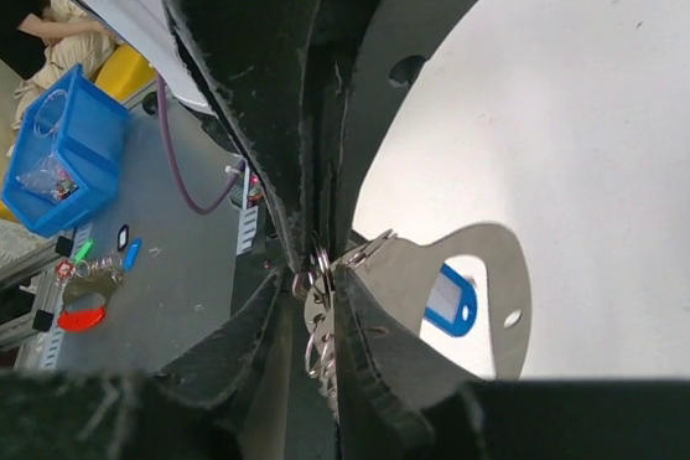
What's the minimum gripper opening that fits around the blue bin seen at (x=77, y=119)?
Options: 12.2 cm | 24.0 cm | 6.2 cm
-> 24.0 cm
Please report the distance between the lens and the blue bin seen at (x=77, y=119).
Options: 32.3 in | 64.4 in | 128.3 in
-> 32.3 in
